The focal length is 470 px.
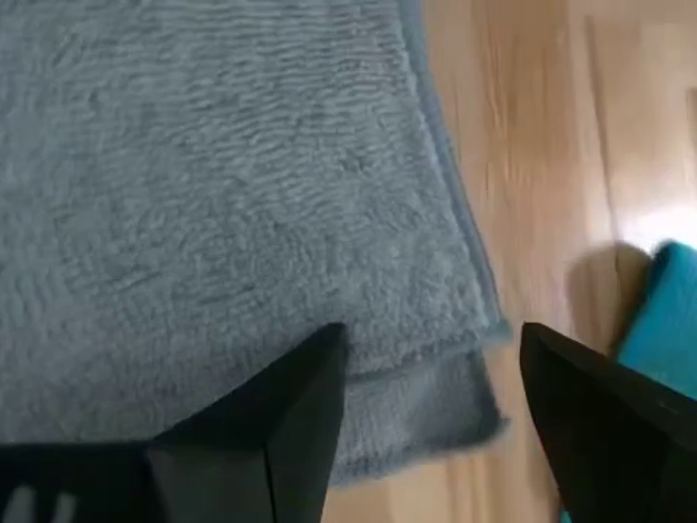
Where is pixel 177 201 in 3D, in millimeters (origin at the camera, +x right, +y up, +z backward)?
(-35, 13, -102)

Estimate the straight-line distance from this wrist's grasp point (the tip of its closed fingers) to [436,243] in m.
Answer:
0.028

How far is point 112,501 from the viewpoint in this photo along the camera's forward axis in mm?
38

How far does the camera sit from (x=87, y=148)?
97mm

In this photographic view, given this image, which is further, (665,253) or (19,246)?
(665,253)

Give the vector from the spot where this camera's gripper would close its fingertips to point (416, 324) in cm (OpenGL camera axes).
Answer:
(-0.3, 0.3, -1.3)

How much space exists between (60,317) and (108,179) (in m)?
0.028

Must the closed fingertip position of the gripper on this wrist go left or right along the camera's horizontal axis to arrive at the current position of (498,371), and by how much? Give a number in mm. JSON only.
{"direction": "right", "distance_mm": 21}

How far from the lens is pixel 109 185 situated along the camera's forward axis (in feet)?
0.323

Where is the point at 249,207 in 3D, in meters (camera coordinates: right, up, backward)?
(-0.022, 0.012, -0.107)

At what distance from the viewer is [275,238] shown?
0.109 metres

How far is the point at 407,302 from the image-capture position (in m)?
0.119

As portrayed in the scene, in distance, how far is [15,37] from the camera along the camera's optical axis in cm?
9.4

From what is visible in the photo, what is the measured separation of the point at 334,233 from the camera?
114 millimetres

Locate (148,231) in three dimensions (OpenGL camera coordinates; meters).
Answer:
(-0.041, 0.006, -0.101)

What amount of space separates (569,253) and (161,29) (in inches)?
4.80

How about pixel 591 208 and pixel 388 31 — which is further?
pixel 591 208

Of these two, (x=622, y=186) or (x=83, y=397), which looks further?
(x=622, y=186)

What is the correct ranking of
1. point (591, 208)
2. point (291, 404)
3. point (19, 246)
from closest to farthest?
point (291, 404), point (19, 246), point (591, 208)

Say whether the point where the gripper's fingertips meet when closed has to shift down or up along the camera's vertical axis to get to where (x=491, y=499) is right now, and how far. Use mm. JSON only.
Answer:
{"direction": "down", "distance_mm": 47}

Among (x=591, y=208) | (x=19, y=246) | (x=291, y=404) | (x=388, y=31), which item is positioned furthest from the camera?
(x=591, y=208)

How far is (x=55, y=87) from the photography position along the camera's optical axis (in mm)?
96

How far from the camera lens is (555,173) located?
13.8cm

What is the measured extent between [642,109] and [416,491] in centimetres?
14.3

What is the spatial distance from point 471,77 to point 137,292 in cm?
10.0

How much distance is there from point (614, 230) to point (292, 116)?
108 mm

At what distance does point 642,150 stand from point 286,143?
121 millimetres
